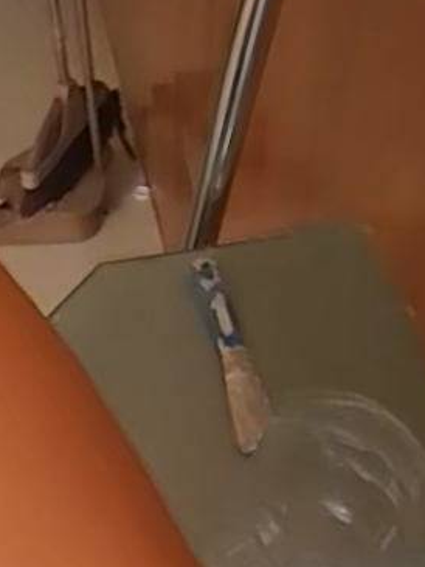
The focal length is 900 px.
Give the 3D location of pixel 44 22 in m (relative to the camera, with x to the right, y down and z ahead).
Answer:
(-0.319, -0.493, 1.665)

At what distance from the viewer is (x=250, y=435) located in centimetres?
51.4

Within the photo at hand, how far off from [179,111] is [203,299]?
4.183 ft

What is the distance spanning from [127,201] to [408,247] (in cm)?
129.0

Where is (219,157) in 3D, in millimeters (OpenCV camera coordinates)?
(5, -91, 641)

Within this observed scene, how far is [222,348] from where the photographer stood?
54.7cm

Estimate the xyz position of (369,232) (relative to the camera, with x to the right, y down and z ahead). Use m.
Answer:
(0.106, -0.035, 0.609)

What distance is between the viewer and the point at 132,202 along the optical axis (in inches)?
72.17

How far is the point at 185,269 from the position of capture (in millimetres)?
590

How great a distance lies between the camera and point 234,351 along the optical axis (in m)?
0.55

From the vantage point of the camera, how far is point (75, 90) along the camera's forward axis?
1684mm

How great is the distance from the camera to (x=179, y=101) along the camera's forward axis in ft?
5.94

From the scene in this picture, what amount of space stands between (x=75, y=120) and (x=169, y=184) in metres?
0.29

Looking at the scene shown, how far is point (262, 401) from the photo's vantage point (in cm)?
52.8

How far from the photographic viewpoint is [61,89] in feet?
5.52
